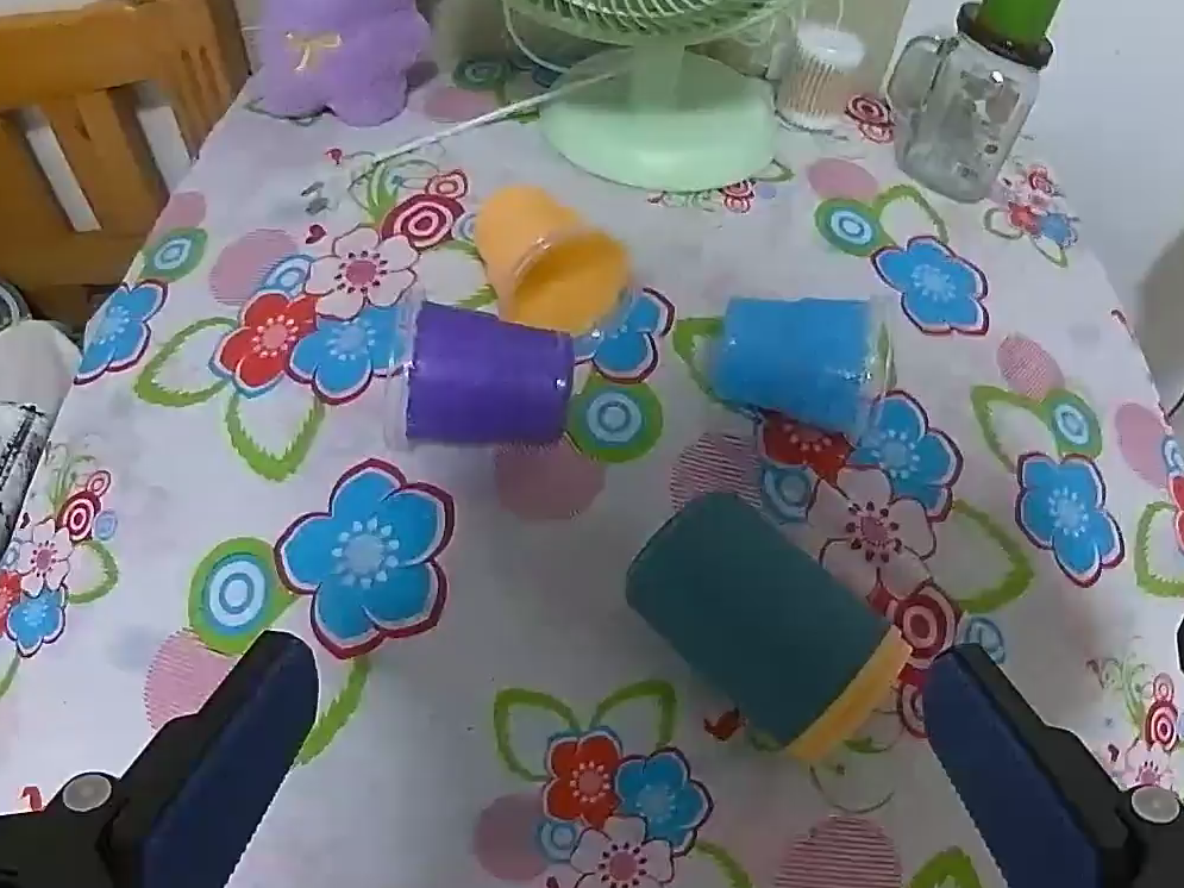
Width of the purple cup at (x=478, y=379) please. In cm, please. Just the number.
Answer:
7.9
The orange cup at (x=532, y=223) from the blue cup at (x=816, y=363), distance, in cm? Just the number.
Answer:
15.9
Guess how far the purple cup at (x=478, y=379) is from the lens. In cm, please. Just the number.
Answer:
31.6
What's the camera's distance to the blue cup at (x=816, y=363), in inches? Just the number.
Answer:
13.2
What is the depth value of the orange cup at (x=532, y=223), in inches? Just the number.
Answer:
14.4
